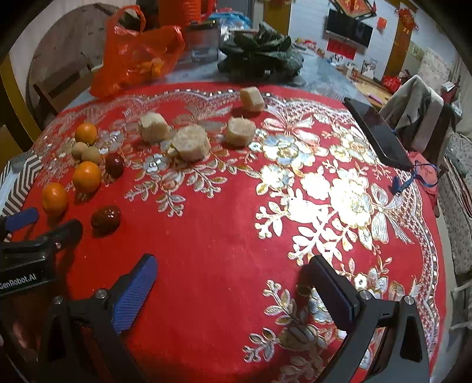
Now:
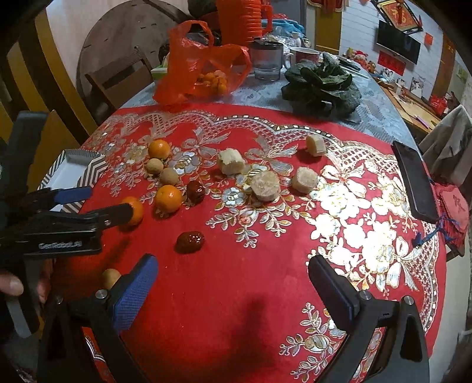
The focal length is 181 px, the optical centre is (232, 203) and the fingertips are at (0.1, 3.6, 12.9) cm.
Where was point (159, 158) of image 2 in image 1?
[84, 141]
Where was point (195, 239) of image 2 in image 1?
[107, 214]
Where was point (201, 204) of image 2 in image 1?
[121, 177]
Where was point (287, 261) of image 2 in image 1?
[228, 226]
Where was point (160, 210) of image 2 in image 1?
[81, 193]
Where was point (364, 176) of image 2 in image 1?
[314, 126]
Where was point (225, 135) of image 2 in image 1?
[154, 109]
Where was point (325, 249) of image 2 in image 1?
[279, 204]
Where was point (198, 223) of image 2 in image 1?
[116, 198]
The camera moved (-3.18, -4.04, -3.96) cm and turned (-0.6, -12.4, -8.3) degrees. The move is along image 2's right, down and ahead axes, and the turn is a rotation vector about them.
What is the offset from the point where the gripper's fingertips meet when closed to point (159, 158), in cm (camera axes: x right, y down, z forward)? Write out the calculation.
Same point in image 1: (84, 141)
Lens distortion: too large to triangulate
Depth by eye ≈ 24.1 cm
Right of the camera ≈ -10.6 cm
Down from the camera ≈ -6.5 cm
Offset = (right, down, depth) - fingertips = (-10.6, -6.5, 24.1) - (0.1, 3.6, 12.9) = (-10.7, -10.1, 11.2) cm
Between the fingers? no
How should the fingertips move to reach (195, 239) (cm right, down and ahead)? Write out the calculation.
Same point in image 1: (107, 214)
Lens distortion: large, but it mostly cancels out here
With the camera's turn undone = (107, 214) rotated by (0.6, 12.4, 8.3) degrees = (158, 197)
Disparity in y = 197 - 239 = -42 px
Pixels from centre = 197 - 203 = -6 px
Depth = (focal length * move down - pixels from centre * move ahead) / disparity = (181 * (-4.04) - (-6) * (-3.96)) / (-42) = (-731.24 - 23.76) / (-42) = -755 / (-42) = 18.0 cm
Right of the camera ≈ -3.8 cm
Down from the camera ≈ 3.7 cm
Offset = (right, down, depth) - fingertips = (-3.8, 3.7, 18.0) - (0.1, 3.6, 12.9) = (-3.9, 0.1, 5.1) cm
Between the fingers? no
